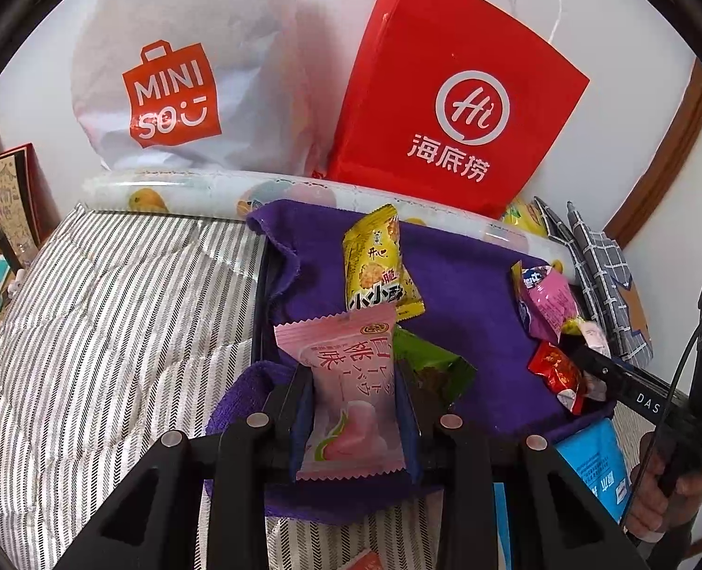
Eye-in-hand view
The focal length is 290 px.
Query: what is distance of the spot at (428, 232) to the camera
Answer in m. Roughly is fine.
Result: 0.26 meters, roughly.
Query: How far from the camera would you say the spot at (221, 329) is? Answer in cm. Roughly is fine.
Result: The spot at (221, 329) sits about 17 centimeters away.
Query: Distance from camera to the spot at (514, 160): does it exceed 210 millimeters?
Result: yes
